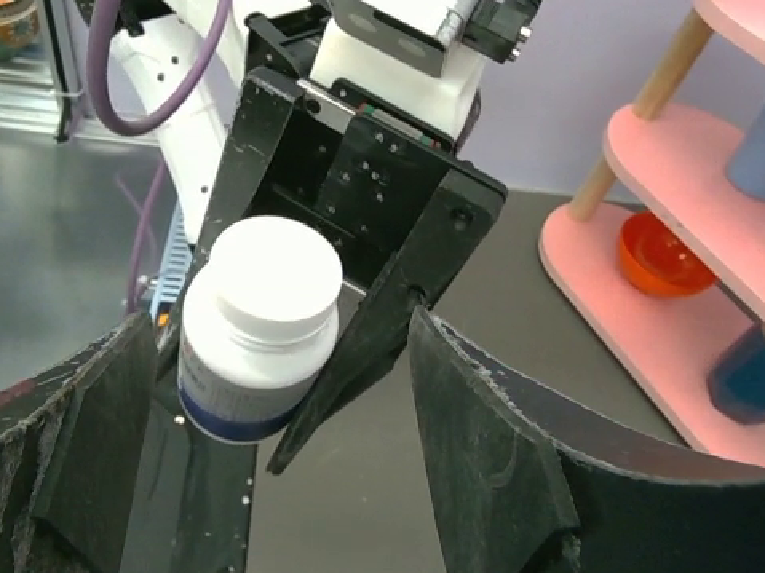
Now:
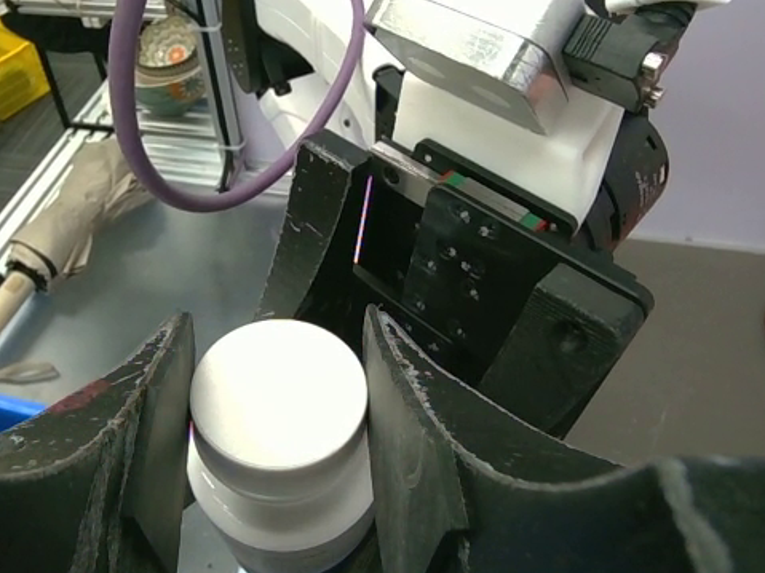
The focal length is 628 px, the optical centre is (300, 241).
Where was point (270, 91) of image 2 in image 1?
[123, 32]
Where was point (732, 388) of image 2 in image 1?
[513, 299]
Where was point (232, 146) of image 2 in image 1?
[70, 92]
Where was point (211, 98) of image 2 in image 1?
[46, 42]
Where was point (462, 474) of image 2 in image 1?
on the gripper
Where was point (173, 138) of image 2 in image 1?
out of view
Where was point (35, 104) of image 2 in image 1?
out of view
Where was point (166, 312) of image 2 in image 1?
[9, 259]
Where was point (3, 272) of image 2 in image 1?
out of view
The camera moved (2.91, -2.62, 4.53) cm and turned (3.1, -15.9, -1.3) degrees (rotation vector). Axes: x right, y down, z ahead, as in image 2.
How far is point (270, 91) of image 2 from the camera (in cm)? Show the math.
Same point in image 1: (123, 32)
Lens distortion: small
Without the rotation = (123, 32) rotated by (-3.1, 15.9, 1.3) degrees = (307, 74)
Parallax in x = 307 - 270 = 37 px
Pixels from centre = 307 - 300 = 7 px
Depth = (focal length * move right - pixels from centre * move ahead) / parallax = (628 * 2.91 - 7 * 4.53) / 37 = (1827.48 - 31.71) / 37 = 1795.77 / 37 = 48.5 cm
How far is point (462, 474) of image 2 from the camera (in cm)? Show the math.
Same point in image 1: it moves with the camera, so can't triangulate
Estimated depth ~ 6.9 cm
